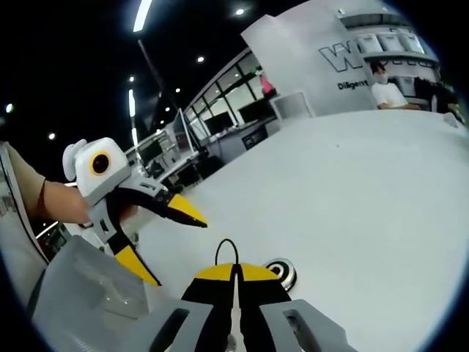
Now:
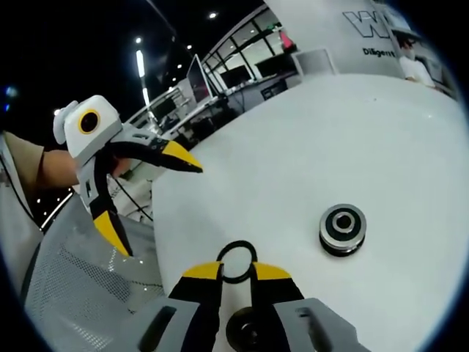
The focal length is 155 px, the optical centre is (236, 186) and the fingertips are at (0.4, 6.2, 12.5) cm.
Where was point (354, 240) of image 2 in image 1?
[287, 280]
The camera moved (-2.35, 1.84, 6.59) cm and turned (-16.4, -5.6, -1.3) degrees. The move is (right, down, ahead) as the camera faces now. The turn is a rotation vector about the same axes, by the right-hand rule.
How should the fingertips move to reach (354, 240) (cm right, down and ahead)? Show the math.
In image 1: (287, 280)
Lens distortion: too large to triangulate
Depth ≈ 8.5 cm
Right of the camera ≈ 8.8 cm
Down from the camera ≈ 4.0 cm
Offset = (right, down, depth) - fingertips = (8.8, 4.0, 8.5) - (0.4, 6.2, 12.5) = (8.4, -2.2, -4.0) cm
Is that point where the fingertips would close? no
